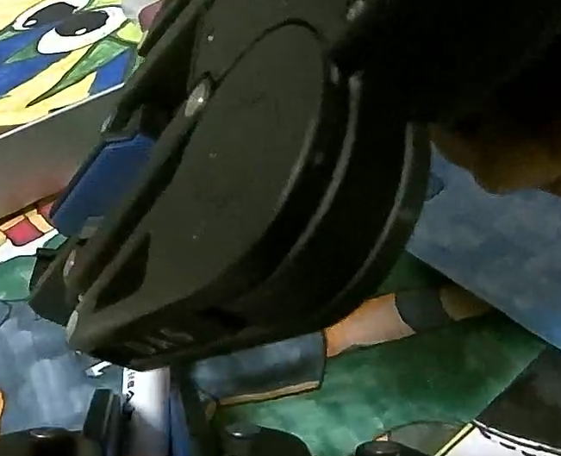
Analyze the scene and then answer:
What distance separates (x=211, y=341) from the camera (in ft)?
0.325

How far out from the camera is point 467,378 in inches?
6.35

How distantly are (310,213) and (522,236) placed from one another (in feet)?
0.447

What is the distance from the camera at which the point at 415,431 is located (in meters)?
0.153

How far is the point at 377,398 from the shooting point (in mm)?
162

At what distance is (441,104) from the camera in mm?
80

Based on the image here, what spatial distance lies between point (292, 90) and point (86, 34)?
0.287 metres

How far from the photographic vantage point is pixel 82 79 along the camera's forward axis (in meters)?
0.296

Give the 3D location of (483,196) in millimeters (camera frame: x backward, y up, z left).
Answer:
(-207, 10, -68)

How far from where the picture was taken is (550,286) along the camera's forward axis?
0.177 metres

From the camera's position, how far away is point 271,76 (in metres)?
0.087

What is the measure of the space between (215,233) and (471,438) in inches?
3.81

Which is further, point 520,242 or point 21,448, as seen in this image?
point 520,242

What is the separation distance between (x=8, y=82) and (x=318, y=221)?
28.2 centimetres

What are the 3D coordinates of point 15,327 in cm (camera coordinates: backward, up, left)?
(-19.4, -3.3, 8.5)

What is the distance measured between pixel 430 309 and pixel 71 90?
0.644 ft

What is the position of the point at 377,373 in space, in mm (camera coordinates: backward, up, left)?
(-168, -38, -27)

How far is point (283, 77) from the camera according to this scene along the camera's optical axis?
8.4cm
